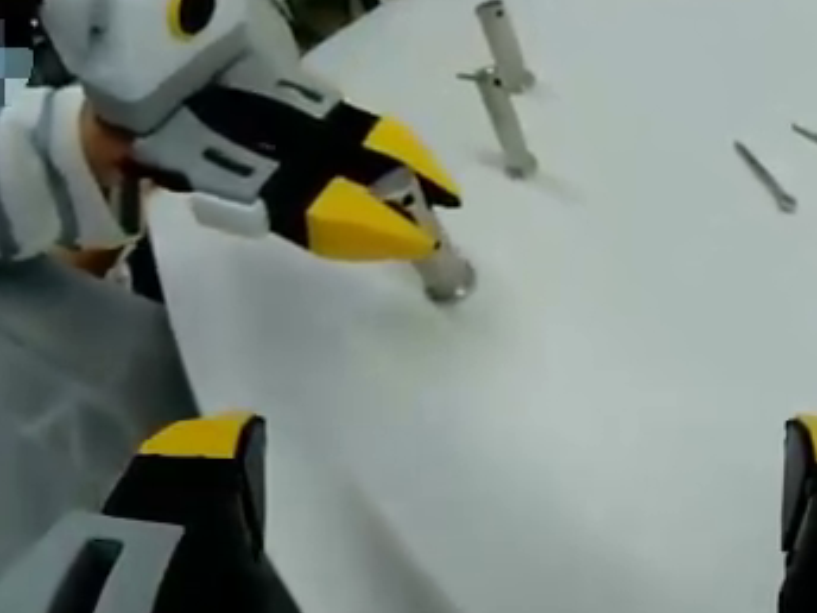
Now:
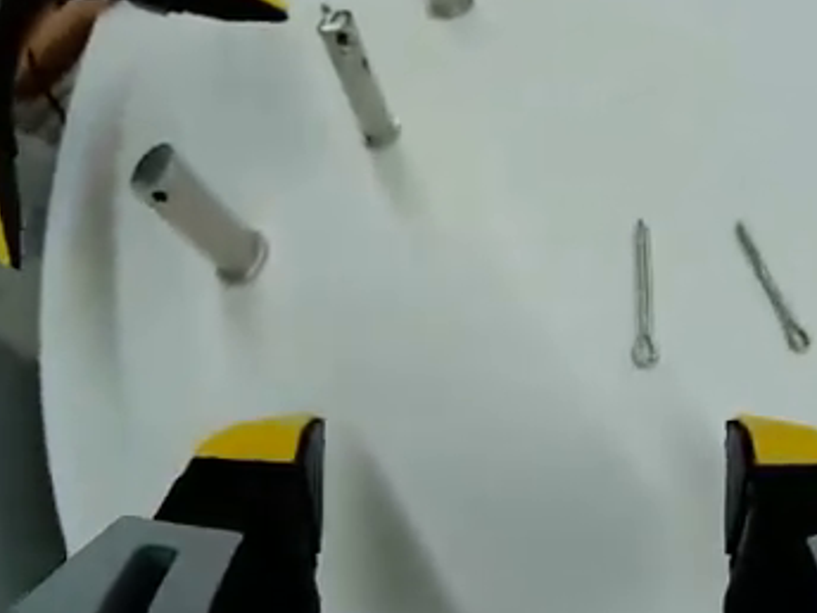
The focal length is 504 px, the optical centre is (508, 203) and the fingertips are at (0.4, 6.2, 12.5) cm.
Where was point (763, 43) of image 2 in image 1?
[743, 33]
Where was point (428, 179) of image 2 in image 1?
[576, 181]
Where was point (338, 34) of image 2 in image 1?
[494, 78]
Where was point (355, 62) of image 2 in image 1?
[503, 105]
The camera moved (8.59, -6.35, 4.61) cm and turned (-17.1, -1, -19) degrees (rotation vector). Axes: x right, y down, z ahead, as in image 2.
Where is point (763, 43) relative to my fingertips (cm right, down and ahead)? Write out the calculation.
In image 1: (743, 33)
Lens distortion: too large to triangulate
Depth ≈ 22.7 cm
Right of the camera ≈ 13.1 cm
Down from the camera ≈ -8.2 cm
From the fingertips = (right, down, depth) − fingertips = (13.1, -8.2, 22.7) − (0.4, 6.2, 12.5) = (12.7, -14.4, 10.2) cm
Would closing now pinch that exact spot? no
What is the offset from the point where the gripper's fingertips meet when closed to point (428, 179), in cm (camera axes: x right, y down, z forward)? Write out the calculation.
In image 1: (576, 181)
Lens distortion: small
Corrected for the turn = (576, 181) rotated by (17.1, 1, 19) degrees = (618, 53)
Shift in x = 618 − 428 = 190 px
Pixels from centre = 618 − 508 = 110 px
Depth = (focal length × move right − pixels from centre × move ahead) ÷ shift = (504 × 8.59 − 110 × 4.61) ÷ 190 = (4329.36 − 507.1) ÷ 190 = 3822.26 ÷ 190 = 20.1 cm
Right of the camera = (x − centre x) × depth ÷ focal length = (428 − 508) × 20.1 ÷ 504 = -3.2 cm
Down from the camera = (y − centre y) × depth ÷ focal length = (179 − 203) × 20.1 ÷ 504 = -1.0 cm
From the fingertips = (right, down, depth) − fingertips = (-3.2, -1.0, 20.1) − (0.4, 6.2, 12.5) = (-3.6, -7.2, 7.6) cm
Would closing now pinch that exact spot? no
